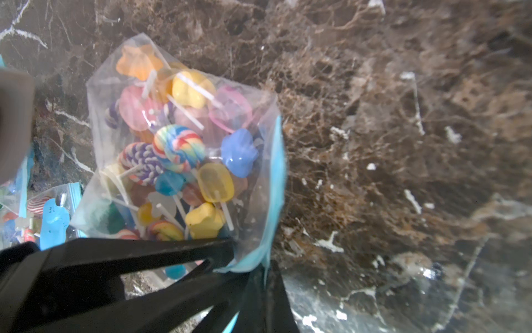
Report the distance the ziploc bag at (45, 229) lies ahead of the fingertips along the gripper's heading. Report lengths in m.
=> Roughly 0.092 m ahead of the tips.
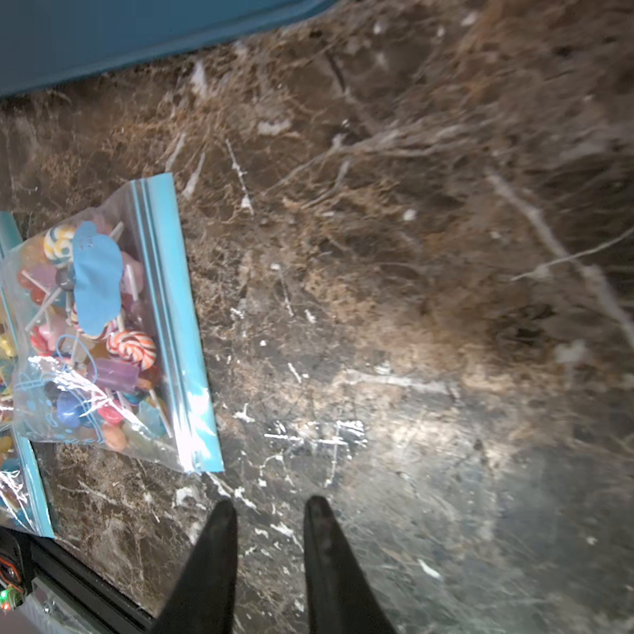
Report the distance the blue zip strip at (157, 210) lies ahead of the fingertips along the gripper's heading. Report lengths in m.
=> Roughly 0.127 m ahead of the tips.
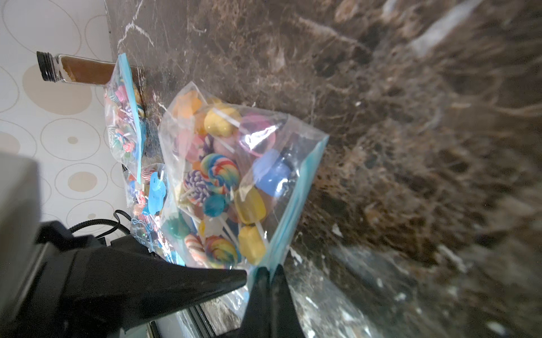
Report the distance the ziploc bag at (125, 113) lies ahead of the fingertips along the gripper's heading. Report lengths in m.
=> Roughly 0.219 m ahead of the tips.
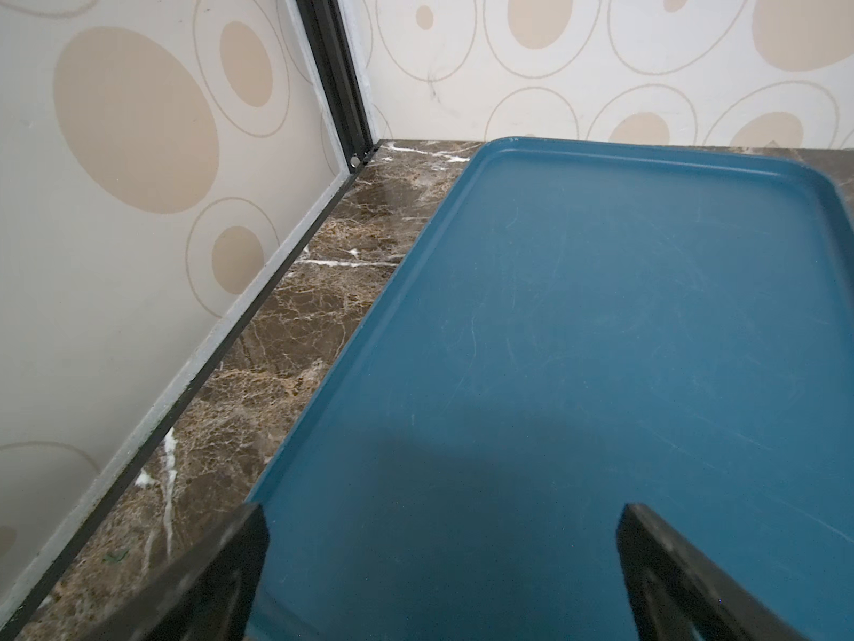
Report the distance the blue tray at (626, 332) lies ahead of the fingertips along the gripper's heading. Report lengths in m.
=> Roughly 0.121 m ahead of the tips.
